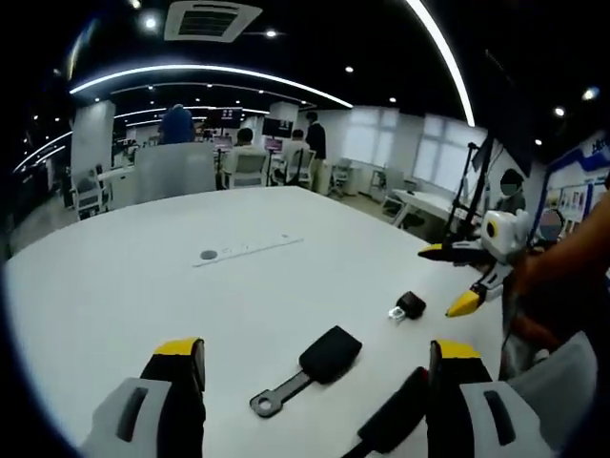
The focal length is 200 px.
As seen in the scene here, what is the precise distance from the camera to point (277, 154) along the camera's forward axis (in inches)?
136.12

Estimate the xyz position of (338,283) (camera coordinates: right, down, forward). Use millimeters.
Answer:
(47, 78, 396)

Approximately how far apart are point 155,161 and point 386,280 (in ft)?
3.536

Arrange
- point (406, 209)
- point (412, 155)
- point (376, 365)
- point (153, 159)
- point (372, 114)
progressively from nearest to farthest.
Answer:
1. point (376, 365)
2. point (153, 159)
3. point (406, 209)
4. point (412, 155)
5. point (372, 114)

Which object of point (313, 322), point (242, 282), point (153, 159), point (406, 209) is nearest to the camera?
point (313, 322)

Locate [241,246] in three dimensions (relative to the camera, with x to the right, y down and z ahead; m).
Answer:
(-0.177, 0.004, 0.463)

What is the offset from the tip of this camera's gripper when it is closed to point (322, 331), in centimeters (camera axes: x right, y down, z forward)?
(0.8, 7.1, 16.8)

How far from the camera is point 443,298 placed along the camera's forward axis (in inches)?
15.47

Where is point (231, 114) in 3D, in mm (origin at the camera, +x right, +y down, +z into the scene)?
(-1326, -2047, 2498)

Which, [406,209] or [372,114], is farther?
[372,114]

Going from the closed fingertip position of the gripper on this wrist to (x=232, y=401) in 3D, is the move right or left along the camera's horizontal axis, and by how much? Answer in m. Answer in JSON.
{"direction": "left", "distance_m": 0.096}

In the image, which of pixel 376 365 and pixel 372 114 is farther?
pixel 372 114

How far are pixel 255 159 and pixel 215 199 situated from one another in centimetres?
172.8

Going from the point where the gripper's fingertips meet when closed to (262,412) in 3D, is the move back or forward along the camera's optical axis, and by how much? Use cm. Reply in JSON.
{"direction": "forward", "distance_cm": 4.1}

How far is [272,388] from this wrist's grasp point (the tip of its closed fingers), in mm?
142

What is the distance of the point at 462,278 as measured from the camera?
0.489 meters

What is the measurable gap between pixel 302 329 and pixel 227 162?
2.544 m

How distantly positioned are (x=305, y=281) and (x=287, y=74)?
5.040m

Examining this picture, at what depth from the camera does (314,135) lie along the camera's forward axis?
295.1cm

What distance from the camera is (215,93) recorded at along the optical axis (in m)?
3.985

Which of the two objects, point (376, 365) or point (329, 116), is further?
point (329, 116)

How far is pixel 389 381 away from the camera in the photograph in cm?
21.2

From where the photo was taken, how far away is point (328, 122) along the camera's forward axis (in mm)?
5324

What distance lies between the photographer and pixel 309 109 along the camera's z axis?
5.518m

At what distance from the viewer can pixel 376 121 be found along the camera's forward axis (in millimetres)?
4187

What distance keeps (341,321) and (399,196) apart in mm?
1981

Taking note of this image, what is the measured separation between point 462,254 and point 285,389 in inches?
12.86
